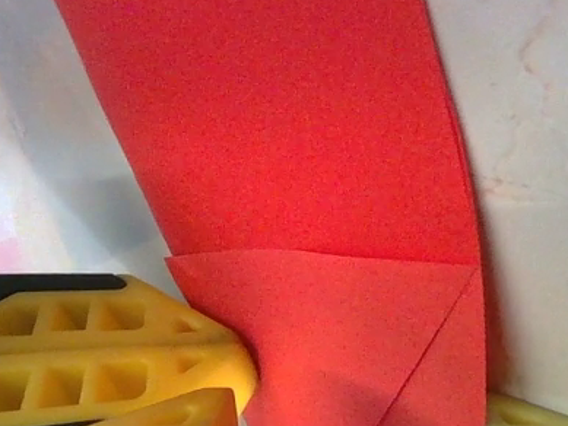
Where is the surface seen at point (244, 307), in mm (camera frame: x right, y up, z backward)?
(-9, -22, -135)

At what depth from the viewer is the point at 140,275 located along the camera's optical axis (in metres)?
0.185

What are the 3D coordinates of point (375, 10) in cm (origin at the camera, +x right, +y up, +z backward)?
(1.2, 2.7, -7.5)

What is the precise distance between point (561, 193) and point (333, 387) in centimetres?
6.9

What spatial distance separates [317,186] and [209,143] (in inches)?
1.28

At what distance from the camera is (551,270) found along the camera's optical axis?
0.068m

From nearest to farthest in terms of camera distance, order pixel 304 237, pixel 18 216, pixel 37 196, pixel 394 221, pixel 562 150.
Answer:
1. pixel 562 150
2. pixel 394 221
3. pixel 304 237
4. pixel 37 196
5. pixel 18 216

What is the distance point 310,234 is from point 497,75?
5.0 cm

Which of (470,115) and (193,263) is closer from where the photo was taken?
(470,115)

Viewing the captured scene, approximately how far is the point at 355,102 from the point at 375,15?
0.54 inches

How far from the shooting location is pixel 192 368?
13.0 centimetres

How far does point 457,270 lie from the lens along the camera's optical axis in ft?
0.262

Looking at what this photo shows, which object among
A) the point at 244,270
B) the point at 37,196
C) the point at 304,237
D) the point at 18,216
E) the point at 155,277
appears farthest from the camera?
the point at 18,216

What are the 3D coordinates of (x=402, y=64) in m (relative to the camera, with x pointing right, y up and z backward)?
(0.016, 0.020, -0.075)

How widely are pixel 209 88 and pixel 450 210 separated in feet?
0.188

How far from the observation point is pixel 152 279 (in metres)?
0.179

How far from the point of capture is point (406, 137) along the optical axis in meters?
0.079

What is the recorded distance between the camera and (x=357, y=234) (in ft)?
0.313

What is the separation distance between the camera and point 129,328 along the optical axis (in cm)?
14.8

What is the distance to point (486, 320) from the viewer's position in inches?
3.14

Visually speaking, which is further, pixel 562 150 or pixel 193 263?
pixel 193 263

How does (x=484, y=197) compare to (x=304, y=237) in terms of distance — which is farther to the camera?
(x=304, y=237)

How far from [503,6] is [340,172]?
39 mm
